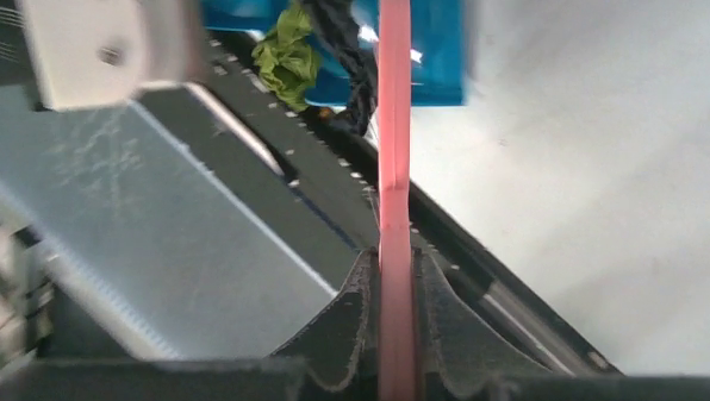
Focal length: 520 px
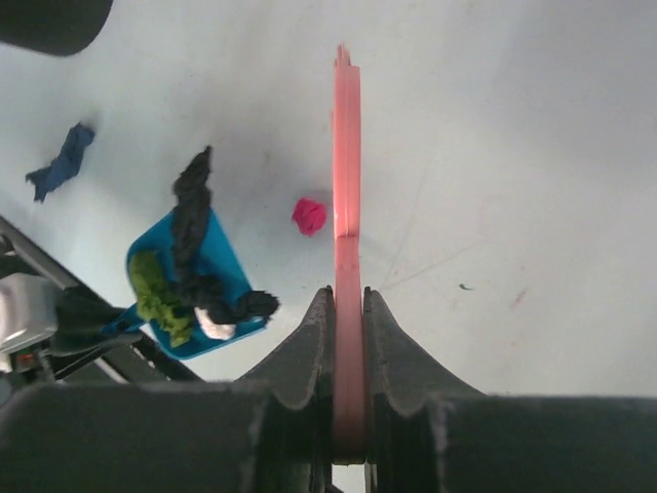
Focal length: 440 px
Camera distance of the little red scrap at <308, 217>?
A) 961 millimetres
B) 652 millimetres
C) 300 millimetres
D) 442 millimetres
D) 442 millimetres
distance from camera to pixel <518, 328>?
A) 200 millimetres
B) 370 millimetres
B) 370 millimetres
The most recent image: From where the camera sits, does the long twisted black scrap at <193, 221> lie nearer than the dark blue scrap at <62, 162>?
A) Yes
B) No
A) Yes
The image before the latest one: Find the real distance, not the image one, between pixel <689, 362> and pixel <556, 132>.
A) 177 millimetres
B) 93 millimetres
A) 177 millimetres
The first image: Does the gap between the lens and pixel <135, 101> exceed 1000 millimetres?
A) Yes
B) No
B) No
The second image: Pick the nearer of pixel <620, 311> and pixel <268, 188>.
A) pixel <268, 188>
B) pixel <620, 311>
B) pixel <620, 311>
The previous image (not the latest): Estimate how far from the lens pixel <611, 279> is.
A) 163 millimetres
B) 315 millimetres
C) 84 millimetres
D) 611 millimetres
B) 315 millimetres
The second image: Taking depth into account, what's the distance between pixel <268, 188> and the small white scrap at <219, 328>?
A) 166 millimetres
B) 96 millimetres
A) 166 millimetres
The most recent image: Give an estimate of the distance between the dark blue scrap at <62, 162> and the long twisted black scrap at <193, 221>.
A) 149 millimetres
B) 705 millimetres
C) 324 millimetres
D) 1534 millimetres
C) 324 millimetres
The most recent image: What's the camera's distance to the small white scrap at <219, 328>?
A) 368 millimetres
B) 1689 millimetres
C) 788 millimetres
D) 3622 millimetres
A) 368 millimetres
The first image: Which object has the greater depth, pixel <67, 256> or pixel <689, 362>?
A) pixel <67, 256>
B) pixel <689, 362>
A) pixel <67, 256>
